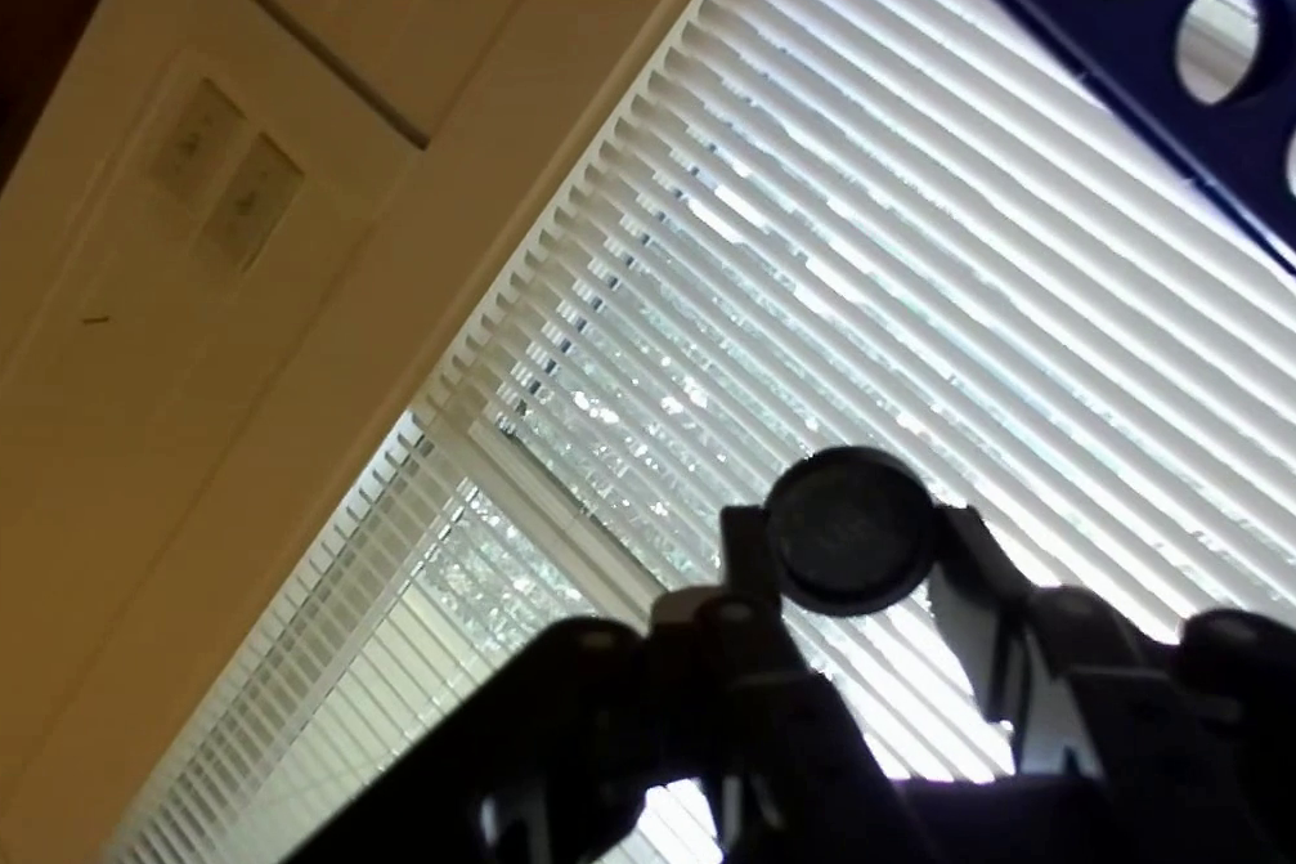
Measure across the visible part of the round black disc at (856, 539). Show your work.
Real span ≈ 3.0 cm
Opposite edges: (836, 449), (872, 612)
Span in the image = √((872 − 836)² + (612 − 449)²) = 167 px
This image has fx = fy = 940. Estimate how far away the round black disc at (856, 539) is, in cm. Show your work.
Distance from the camera = focal length × real span ÷ span in the image = 940 × 3.0 ÷ 167 = 16.9 cm
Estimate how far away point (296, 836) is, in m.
0.888
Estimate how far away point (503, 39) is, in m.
0.749
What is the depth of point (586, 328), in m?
0.743
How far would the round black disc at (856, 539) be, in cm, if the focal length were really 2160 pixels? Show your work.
Distance from the camera = focal length × real span ÷ span in the image = 2160 × 3.0 ÷ 167 = 38.8 cm
